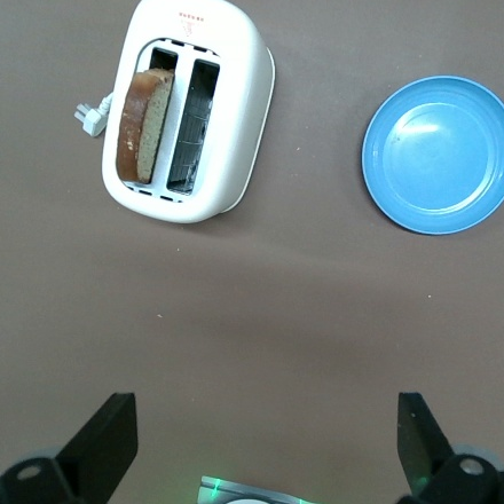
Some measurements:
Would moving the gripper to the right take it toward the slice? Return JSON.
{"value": false}
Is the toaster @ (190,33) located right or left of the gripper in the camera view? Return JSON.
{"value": "left"}
